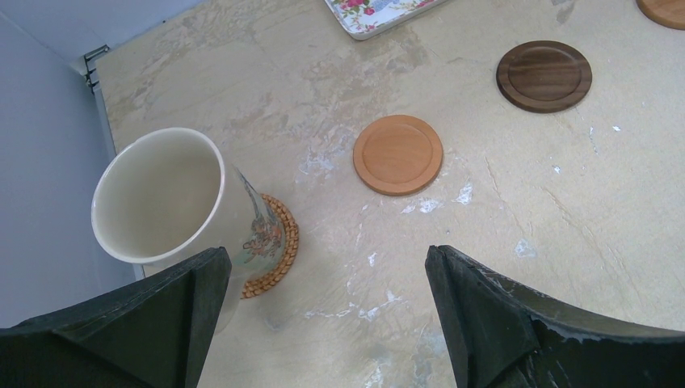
1. is there a woven coaster here
Yes or no?
yes
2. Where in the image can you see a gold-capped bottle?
I don't see the gold-capped bottle anywhere in the frame.
3. Locate a cream printed cup and estimate the distance from the camera (mm).
(158,194), 261 millimeters
